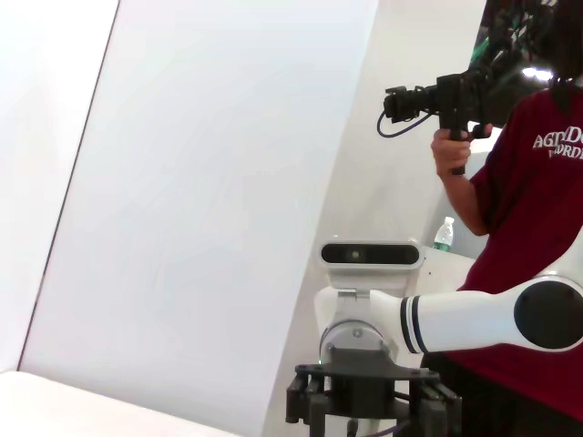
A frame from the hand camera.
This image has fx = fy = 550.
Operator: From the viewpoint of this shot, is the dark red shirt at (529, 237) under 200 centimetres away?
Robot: yes
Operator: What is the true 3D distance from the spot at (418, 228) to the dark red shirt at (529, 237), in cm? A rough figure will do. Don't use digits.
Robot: ninety-five centimetres
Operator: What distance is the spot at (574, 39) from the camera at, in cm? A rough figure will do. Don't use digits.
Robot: one hundred five centimetres
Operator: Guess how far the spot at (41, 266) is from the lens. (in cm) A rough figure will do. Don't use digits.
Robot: eighty-four centimetres
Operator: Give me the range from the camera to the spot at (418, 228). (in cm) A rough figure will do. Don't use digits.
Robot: one hundred ninety-seven centimetres
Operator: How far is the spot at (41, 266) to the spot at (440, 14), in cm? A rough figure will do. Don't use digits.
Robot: one hundred sixty-nine centimetres
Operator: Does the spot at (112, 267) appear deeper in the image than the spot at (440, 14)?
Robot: no
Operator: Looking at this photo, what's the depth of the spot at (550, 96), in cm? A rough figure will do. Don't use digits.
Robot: one hundred ten centimetres
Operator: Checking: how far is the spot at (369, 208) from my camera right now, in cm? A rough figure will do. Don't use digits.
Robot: one hundred ninety-six centimetres
